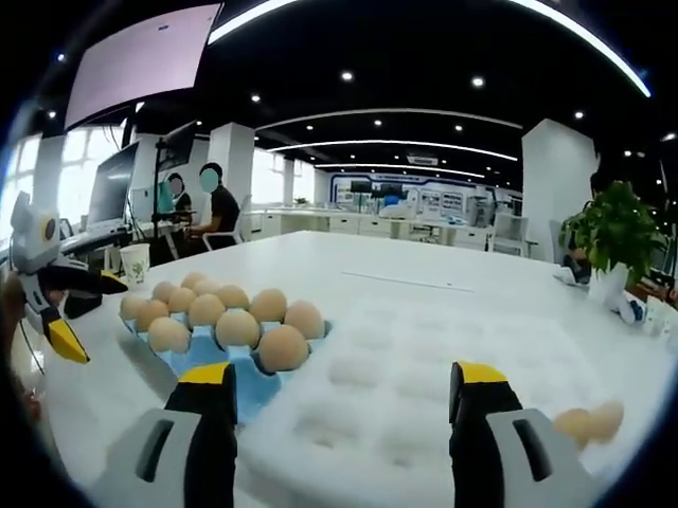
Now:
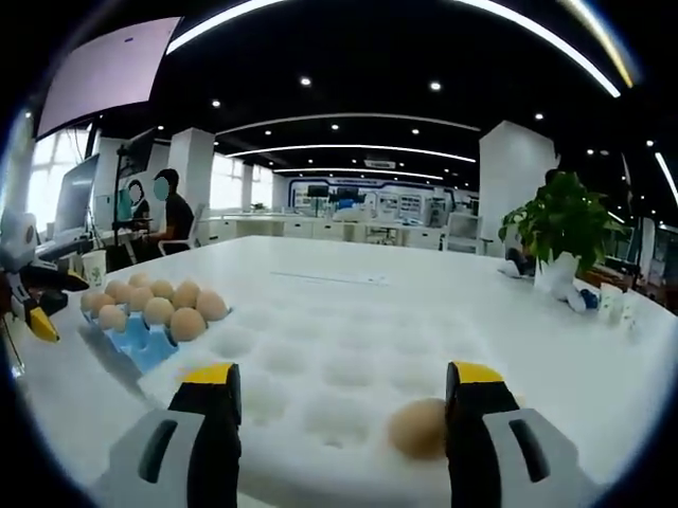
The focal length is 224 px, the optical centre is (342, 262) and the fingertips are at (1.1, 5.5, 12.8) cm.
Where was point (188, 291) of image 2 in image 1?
[270, 299]
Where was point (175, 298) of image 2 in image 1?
[254, 308]
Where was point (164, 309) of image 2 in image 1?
[243, 325]
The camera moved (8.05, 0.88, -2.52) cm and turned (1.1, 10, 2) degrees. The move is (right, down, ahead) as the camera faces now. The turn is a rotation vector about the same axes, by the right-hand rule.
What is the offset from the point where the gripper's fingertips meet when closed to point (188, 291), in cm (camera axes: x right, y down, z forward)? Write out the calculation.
Same point in image 1: (270, 299)
Lens distortion: too large to triangulate
Depth ≈ 22.6 cm
Right of the camera ≈ -19.0 cm
Down from the camera ≈ 3.6 cm
Offset = (right, down, depth) - fingertips = (-19.0, 3.6, 22.6) - (1.1, 5.5, 12.8) = (-20.1, -1.9, 9.8) cm
Is that point where the fingertips would close? no
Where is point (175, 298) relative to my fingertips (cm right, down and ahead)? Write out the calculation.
Same point in image 1: (254, 308)
Lens distortion: too large to triangulate
Depth ≈ 21.7 cm
Right of the camera ≈ -20.6 cm
Down from the camera ≈ 4.5 cm
Offset = (right, down, depth) - fingertips = (-20.6, 4.5, 21.7) - (1.1, 5.5, 12.8) = (-21.7, -1.0, 8.9) cm
Is that point where the fingertips would close? no
